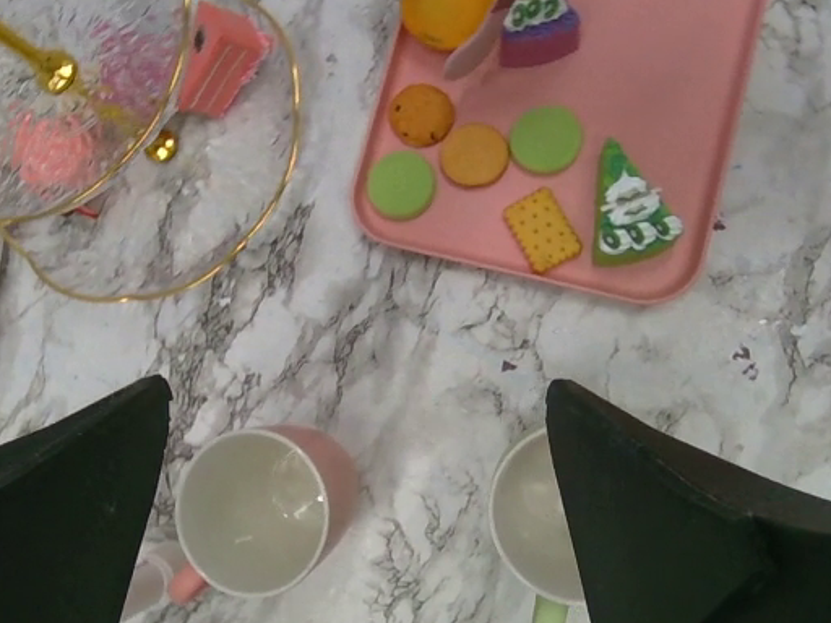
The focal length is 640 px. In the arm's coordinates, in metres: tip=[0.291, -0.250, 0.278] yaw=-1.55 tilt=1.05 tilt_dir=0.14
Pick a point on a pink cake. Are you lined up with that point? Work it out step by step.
Pink cake: at (229, 47)
Where the gripper would land, going straight down: (460, 412)
Error right in the picture ≈ -0.133 m
Error up in the picture ≈ 0.228 m
Picture right, in the arm's axes = (cos(yaw), sin(yaw)) = (cos(-1.55), sin(-1.55)) = (0.021, -1.000)
Picture up, in the arm's axes = (-sin(yaw), cos(yaw)) = (1.000, 0.021)
Move = error right × picture right + error up × picture up = -0.133 × (0.021, -1.000) + 0.228 × (1.000, 0.021) = (0.225, 0.138) m
Goal = tip + move = (0.291, -0.250) + (0.225, 0.138) = (0.516, -0.112) m
Length of the move = √(0.225² + 0.138²) = 0.264 m
Lined up (within 0.02 m)? 0.264 ≥ 0.02, so no
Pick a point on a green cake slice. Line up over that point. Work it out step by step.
Green cake slice: at (637, 226)
Where the gripper would land, going straight down: (460, 412)
Error right in the picture ≈ 0.105 m
Error up in the picture ≈ 0.101 m
Picture right, in the arm's axes = (cos(yaw), sin(yaw)) = (cos(-1.55), sin(-1.55)) = (0.021, -1.000)
Picture up, in the arm's axes = (-sin(yaw), cos(yaw)) = (1.000, 0.021)
Move = error right × picture right + error up × picture up = 0.105 × (0.021, -1.000) + 0.101 × (1.000, 0.021) = (0.103, -0.103) m
Goal = tip + move = (0.291, -0.250) + (0.103, -0.103) = (0.394, -0.353) m
Length of the move = √(0.103² + (-0.103)²) = 0.146 m
Already lined up (within 0.02 m)? 0.146 ≥ 0.02, so no
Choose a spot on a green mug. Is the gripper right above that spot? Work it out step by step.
Green mug: at (539, 518)
Where the gripper would land, going straight down: (460, 412)
Error right in the picture ≈ 0.046 m
Error up in the picture ≈ -0.062 m
Picture right, in the arm's axes = (cos(yaw), sin(yaw)) = (cos(-1.55), sin(-1.55)) = (0.021, -1.000)
Picture up, in the arm's axes = (-sin(yaw), cos(yaw)) = (1.000, 0.021)
Move = error right × picture right + error up × picture up = 0.046 × (0.021, -1.000) + (-0.062) × (1.000, 0.021) = (-0.061, -0.047) m
Goal = tip + move = (0.291, -0.250) + (-0.061, -0.047) = (0.230, -0.297) m
Length of the move = √((-0.061)² + (-0.047)²) = 0.077 m
Lined up (within 0.02 m)? 0.077 ≥ 0.02, so no
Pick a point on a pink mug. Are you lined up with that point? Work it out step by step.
Pink mug: at (266, 500)
Where the gripper would land, going straight down: (460, 412)
Error right in the picture ≈ -0.120 m
Error up in the picture ≈ -0.055 m
Picture right, in the arm's axes = (cos(yaw), sin(yaw)) = (cos(-1.55), sin(-1.55)) = (0.021, -1.000)
Picture up, in the arm's axes = (-sin(yaw), cos(yaw)) = (1.000, 0.021)
Move = error right × picture right + error up × picture up = -0.120 × (0.021, -1.000) + (-0.055) × (1.000, 0.021) = (-0.058, 0.119) m
Goal = tip + move = (0.291, -0.250) + (-0.058, 0.119) = (0.233, -0.131) m
Length of the move = √((-0.058)² + 0.119²) = 0.132 m
Lined up (within 0.02 m)? 0.132 ≥ 0.02, so no
